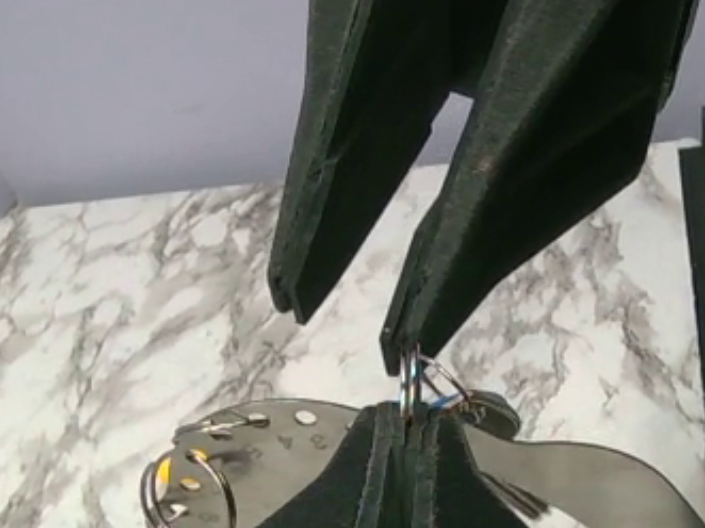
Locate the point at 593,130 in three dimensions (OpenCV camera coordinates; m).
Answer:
(0.049, -0.027, 0.166)

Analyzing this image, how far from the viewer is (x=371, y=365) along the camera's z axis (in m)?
0.616

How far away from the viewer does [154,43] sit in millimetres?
824

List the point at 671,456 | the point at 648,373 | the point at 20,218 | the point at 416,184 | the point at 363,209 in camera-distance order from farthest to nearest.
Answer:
1. the point at 20,218
2. the point at 416,184
3. the point at 648,373
4. the point at 671,456
5. the point at 363,209

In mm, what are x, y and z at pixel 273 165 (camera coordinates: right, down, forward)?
(-79, -101, 884)

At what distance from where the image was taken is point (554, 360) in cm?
56.8

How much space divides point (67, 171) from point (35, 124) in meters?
0.059

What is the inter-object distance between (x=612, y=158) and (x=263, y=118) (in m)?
0.695

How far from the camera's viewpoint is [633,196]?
68.1cm

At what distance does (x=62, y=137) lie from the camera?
921 mm

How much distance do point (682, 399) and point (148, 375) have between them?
1.336 ft

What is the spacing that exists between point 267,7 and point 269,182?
169mm

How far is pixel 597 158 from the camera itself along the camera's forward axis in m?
0.176

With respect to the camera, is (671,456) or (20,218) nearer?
(671,456)

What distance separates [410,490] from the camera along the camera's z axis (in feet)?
0.384

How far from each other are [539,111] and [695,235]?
20.93 inches

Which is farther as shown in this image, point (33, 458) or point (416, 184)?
point (416, 184)

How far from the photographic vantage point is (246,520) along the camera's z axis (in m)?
0.158

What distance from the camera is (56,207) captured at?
3.079ft

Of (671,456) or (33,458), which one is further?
(33,458)

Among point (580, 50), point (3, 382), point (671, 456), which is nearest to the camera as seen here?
point (580, 50)

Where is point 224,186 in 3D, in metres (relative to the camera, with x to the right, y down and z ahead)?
(-0.133, -0.081, 0.915)

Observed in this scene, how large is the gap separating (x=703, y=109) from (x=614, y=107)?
65.0 centimetres
